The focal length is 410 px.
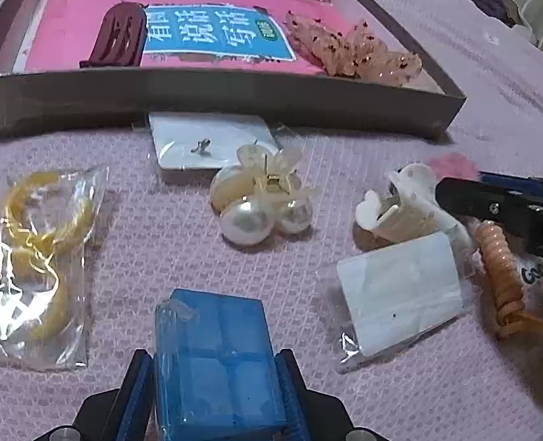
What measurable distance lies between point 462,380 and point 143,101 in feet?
0.668

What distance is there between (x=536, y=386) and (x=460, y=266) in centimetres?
8.6

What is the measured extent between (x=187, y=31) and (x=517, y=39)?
2.142 feet

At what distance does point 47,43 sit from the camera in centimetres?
23.4

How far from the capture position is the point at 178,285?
0.499 feet

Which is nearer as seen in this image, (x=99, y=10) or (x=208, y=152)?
(x=208, y=152)

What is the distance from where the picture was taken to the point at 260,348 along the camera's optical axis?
0.346 feet

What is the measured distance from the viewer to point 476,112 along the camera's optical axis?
329mm

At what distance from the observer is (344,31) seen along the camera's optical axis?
0.352m

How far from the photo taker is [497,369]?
17.5 centimetres

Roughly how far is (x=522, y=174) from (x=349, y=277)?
23.7cm

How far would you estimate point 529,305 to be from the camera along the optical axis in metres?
0.207

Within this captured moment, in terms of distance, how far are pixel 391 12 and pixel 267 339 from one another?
451 mm

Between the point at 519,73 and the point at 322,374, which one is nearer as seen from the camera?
the point at 322,374

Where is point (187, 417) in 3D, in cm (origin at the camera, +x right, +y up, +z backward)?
(-1.8, -4.5, -8.4)

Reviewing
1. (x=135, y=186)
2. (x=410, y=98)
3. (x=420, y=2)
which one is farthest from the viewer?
(x=420, y=2)

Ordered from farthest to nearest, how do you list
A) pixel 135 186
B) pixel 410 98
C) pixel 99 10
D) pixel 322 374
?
pixel 99 10 → pixel 410 98 → pixel 135 186 → pixel 322 374

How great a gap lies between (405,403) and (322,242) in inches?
3.16

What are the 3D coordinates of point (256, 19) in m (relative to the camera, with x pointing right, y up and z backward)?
(-0.007, 0.167, -0.307)

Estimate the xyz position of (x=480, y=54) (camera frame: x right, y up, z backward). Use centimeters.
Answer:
(27.1, 21.5, -43.9)

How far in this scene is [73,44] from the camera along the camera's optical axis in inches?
9.31

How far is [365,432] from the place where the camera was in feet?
0.254

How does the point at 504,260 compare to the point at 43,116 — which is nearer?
the point at 43,116
